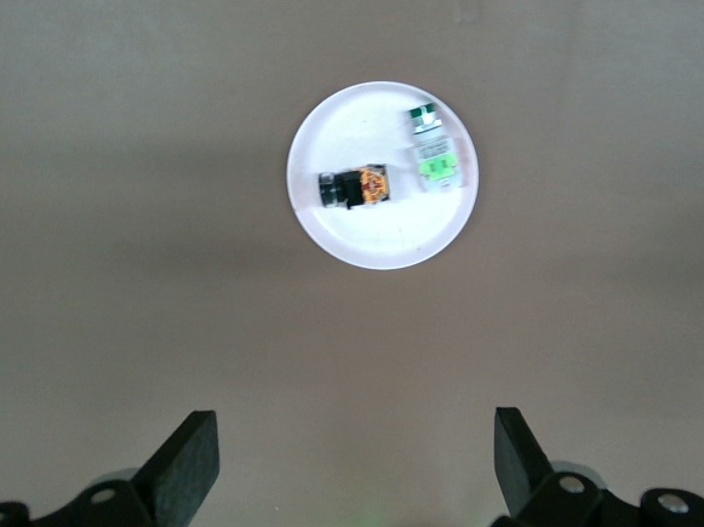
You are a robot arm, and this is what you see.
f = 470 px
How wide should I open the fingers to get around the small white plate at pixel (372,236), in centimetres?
Approximately 18.8 centimetres.
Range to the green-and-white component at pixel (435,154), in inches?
Around 17.2 inches.
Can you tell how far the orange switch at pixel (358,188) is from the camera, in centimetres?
It's about 44.8 centimetres away.
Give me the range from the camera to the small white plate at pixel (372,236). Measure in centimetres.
Close to 49.1 centimetres.
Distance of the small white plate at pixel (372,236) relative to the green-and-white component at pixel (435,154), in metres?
It's about 0.111 metres.
